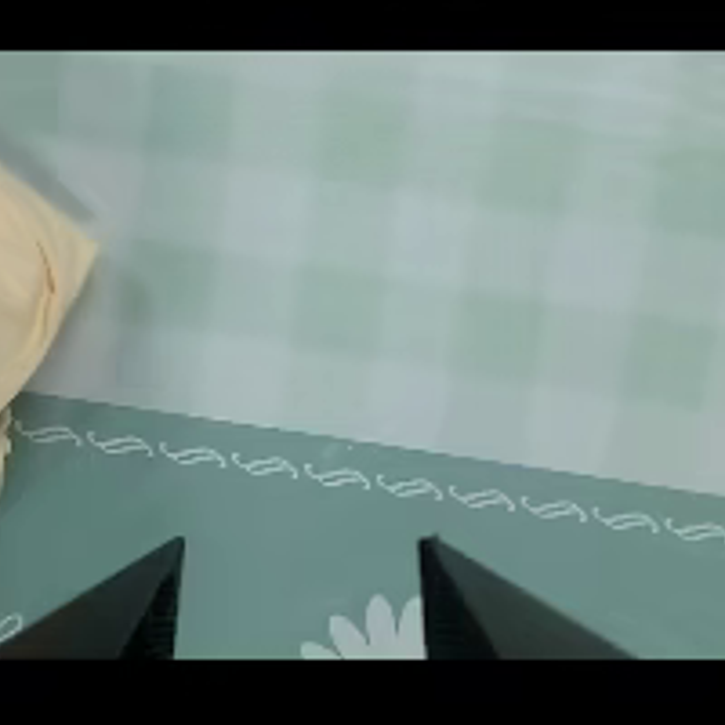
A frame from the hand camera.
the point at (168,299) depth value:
15.7 inches
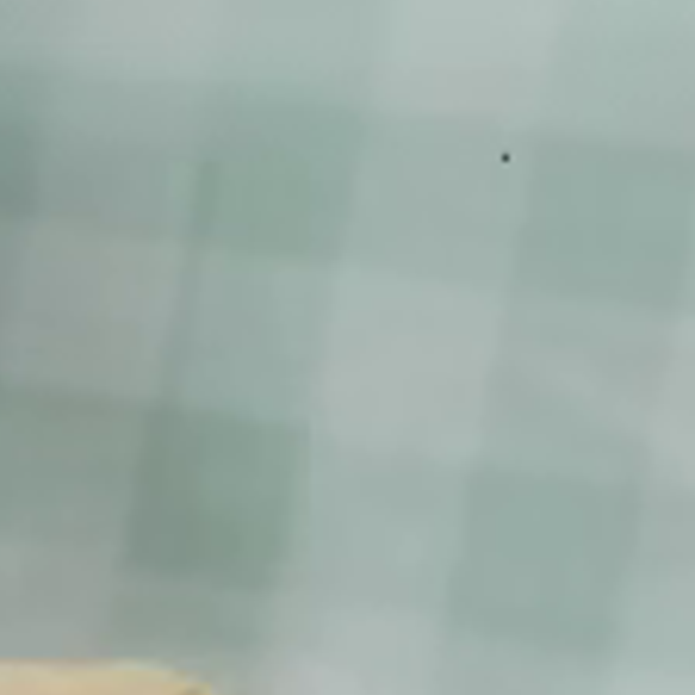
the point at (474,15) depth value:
14.4 inches
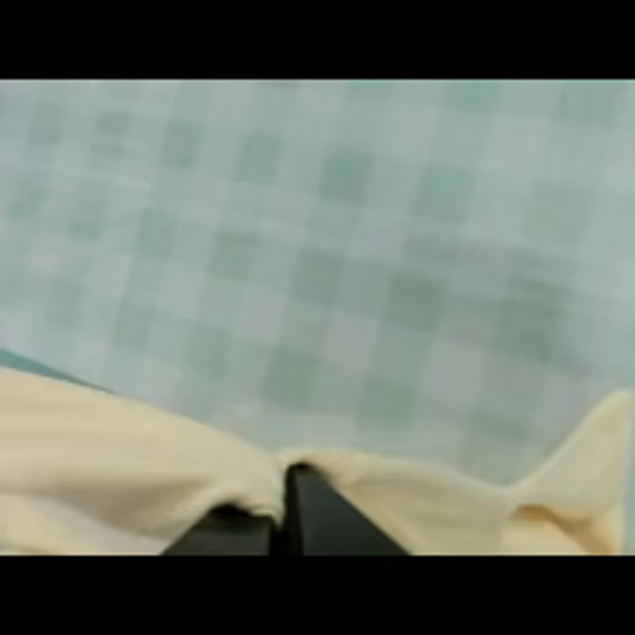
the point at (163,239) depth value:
22.5 inches
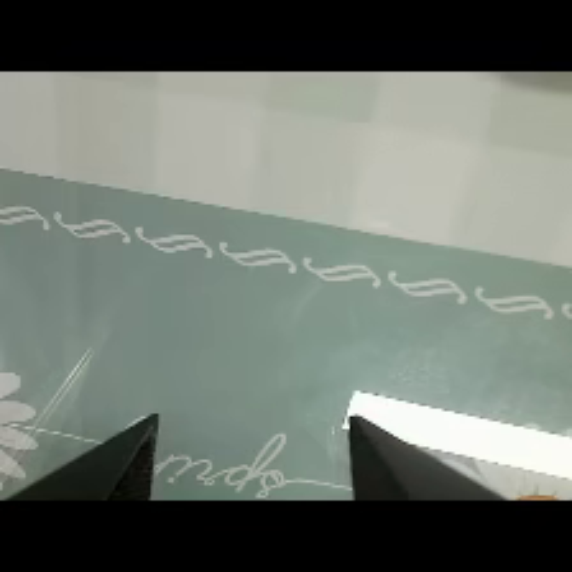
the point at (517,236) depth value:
9.2 inches
